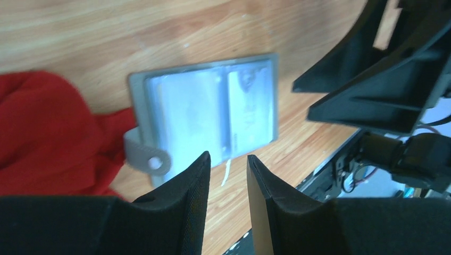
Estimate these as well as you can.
distance camera to the red cloth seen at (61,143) - 137 millimetres
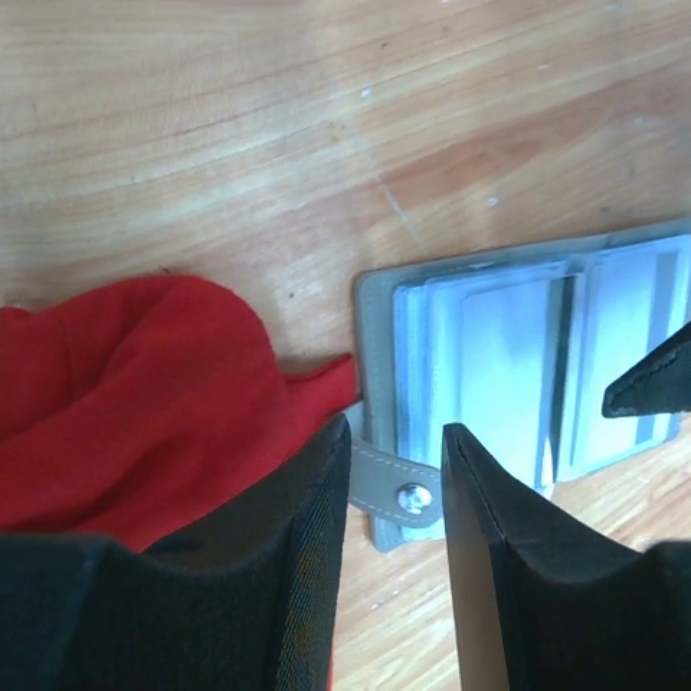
distance camera to the red cloth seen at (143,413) - 140 millimetres
